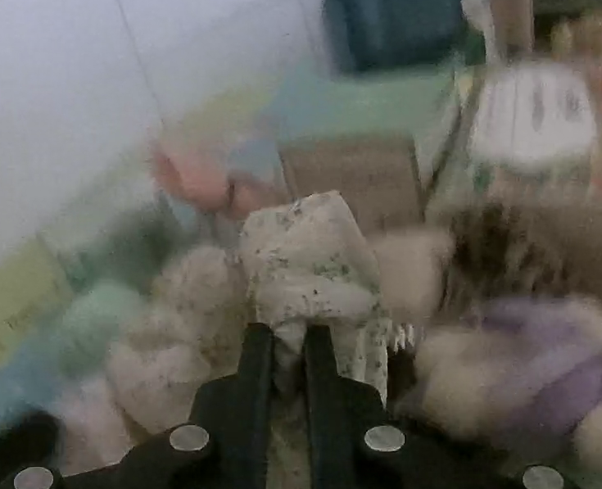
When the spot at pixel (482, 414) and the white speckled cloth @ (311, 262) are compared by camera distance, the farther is the white speckled cloth @ (311, 262).
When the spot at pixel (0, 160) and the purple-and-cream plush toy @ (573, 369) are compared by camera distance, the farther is the spot at pixel (0, 160).
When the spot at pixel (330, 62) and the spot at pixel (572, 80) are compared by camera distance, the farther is the spot at pixel (330, 62).
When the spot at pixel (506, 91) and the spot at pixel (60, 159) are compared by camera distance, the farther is the spot at pixel (60, 159).
